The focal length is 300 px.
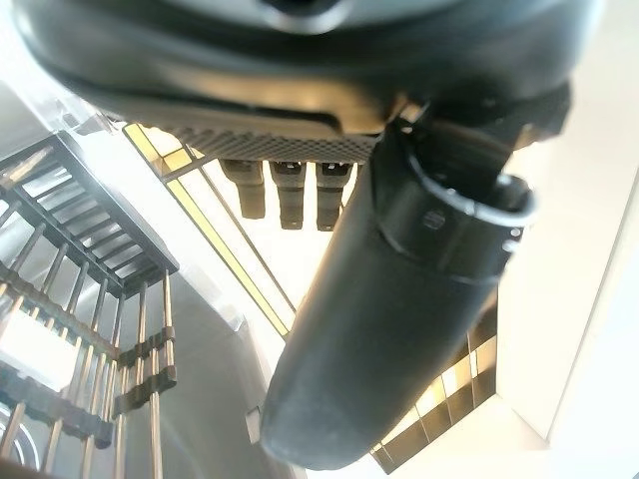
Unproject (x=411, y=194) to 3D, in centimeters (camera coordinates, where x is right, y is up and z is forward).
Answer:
(1.4, 1.0, 5.2)

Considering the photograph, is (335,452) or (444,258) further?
(335,452)

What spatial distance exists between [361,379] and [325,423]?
19mm

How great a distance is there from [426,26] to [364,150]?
3.8cm

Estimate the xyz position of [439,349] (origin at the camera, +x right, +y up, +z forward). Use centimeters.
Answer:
(2.3, -2.1, 6.4)

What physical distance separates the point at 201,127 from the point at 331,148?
34mm

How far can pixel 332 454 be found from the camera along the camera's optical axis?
0.264 ft

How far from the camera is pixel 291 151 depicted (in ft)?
0.29

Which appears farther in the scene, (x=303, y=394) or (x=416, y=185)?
(x=303, y=394)

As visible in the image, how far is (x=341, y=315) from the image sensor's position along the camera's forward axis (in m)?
0.06

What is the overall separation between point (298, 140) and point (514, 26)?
0.06 meters

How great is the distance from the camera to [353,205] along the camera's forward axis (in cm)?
6.1

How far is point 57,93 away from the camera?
0.33m

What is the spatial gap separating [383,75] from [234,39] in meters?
0.02

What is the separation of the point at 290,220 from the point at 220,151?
2.91 inches

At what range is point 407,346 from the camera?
0.205 ft

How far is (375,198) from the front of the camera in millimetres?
56

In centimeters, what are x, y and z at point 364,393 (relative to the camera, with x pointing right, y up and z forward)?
(0.7, -3.2, 6.9)

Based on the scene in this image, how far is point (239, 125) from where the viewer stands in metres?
0.06

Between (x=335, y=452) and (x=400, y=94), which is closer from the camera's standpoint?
(x=400, y=94)

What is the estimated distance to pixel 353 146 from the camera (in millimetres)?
81
